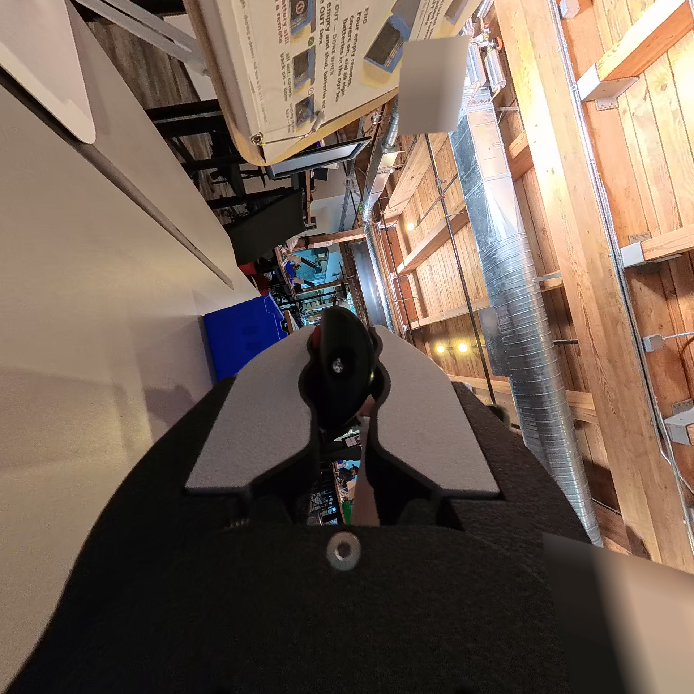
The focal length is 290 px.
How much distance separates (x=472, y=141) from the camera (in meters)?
2.503

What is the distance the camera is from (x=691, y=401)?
2.131 m

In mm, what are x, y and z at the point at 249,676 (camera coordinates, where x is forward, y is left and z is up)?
(37, 12, -42)

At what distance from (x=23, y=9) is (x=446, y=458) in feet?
1.262

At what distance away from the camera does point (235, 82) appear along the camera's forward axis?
20.0cm

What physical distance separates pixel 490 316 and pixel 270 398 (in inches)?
120.62

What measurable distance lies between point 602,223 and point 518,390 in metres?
1.425

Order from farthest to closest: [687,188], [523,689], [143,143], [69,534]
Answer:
[687,188] > [143,143] > [69,534] > [523,689]

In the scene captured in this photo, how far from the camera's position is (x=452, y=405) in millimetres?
85

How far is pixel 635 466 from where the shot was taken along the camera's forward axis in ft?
6.878

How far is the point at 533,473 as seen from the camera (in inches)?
2.63

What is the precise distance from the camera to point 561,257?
226.7cm

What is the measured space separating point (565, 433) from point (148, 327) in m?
3.066

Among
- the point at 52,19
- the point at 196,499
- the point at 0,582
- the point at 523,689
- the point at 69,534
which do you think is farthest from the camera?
the point at 52,19

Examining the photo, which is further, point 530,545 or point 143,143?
point 143,143

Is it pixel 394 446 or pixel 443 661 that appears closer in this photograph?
pixel 443 661

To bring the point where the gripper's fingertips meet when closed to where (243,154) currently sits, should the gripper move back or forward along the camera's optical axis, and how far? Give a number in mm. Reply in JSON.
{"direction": "forward", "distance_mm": 148}

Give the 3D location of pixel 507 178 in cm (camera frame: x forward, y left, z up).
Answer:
(249.9, -137.9, 144.7)

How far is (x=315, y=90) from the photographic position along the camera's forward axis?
0.892 feet

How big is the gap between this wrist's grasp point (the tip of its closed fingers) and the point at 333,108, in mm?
292

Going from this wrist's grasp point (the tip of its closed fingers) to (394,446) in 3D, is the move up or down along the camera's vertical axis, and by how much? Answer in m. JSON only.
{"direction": "down", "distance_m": 0.033}

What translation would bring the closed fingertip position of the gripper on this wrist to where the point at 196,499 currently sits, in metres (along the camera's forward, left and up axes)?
(-0.084, 0.030, -0.039)

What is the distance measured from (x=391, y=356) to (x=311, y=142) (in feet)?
1.101

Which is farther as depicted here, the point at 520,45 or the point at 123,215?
the point at 520,45

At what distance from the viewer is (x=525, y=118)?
2279mm

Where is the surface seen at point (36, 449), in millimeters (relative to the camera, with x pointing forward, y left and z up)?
(144, 154, -51)

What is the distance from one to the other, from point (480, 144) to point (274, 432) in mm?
3217
